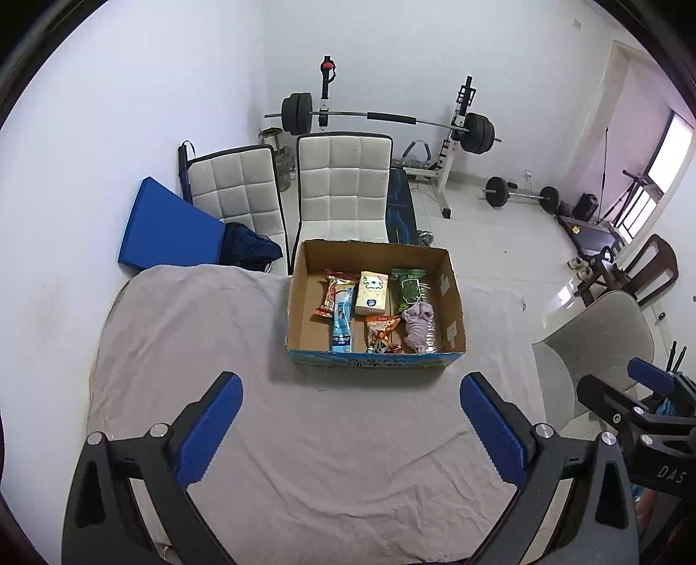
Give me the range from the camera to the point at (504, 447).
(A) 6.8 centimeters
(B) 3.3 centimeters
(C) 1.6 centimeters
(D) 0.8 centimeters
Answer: A
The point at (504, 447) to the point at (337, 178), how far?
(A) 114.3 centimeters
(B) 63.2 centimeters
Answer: A
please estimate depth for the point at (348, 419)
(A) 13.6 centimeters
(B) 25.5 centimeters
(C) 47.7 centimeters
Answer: C
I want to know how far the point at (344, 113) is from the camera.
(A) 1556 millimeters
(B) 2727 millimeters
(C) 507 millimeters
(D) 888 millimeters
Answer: A
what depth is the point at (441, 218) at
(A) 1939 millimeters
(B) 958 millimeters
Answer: A
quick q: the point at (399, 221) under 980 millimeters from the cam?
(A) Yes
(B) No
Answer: B
